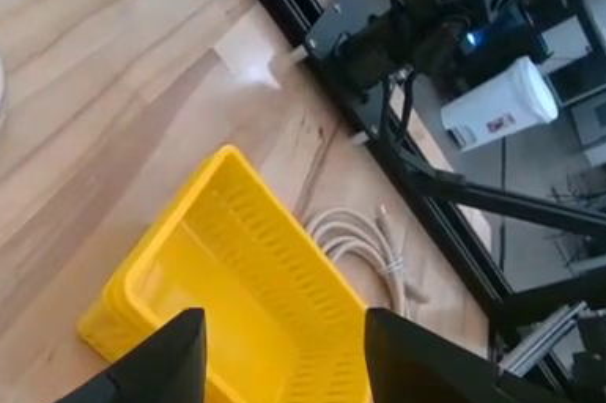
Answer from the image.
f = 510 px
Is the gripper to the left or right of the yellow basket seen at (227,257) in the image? right
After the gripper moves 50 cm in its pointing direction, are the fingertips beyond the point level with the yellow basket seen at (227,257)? Yes.
